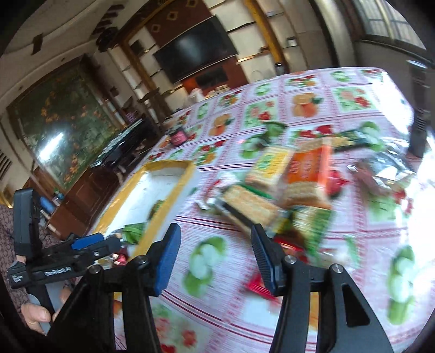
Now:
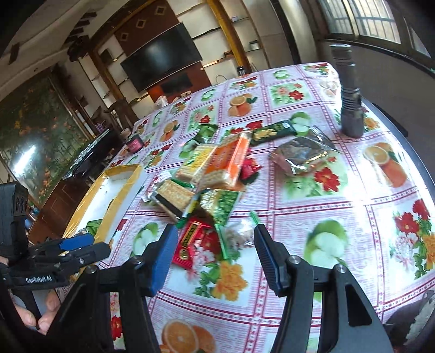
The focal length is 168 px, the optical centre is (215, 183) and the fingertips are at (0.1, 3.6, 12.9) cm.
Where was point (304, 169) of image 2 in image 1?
[388, 189]
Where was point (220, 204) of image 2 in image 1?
[315, 225]
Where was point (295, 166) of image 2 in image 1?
[382, 185]
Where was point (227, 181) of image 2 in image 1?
[320, 197]
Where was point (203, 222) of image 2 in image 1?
[292, 245]
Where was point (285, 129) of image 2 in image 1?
[360, 139]
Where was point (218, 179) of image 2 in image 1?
[309, 193]
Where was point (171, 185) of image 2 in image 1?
[242, 193]
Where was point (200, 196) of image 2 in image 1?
[292, 214]
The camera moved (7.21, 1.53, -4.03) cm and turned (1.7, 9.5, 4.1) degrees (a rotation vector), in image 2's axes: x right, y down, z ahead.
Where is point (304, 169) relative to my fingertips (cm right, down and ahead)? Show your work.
Same point in image 1: (388, 189)
Lens distortion: too large to triangulate
Depth by eye ≈ 18.7 cm
Right of the camera ≈ 11.0 cm
Down from the camera ≈ -1.7 cm
Offset = (right, down, depth) - fingertips = (11.0, -1.7, 18.7) - (0.1, 3.6, 12.9) = (10.9, -5.3, 5.8) cm
Is that point where the fingertips would close? no
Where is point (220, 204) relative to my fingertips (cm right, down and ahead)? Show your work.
Same point in image 1: (315, 225)
Lens distortion: too large to triangulate
Depth by eye ≈ 19.5 cm
Right of the camera = (x - centre x) × depth / focal length = (220 - 215) × 19.5 / 168 = 0.6 cm
Down from the camera = (y - centre y) × depth / focal length = (204 - 183) × 19.5 / 168 = 2.4 cm
Offset = (right, down, depth) - fingertips = (0.6, 2.4, 19.5) - (0.1, 3.6, 12.9) = (0.5, -1.2, 6.6) cm
Is that point where the fingertips would close? no
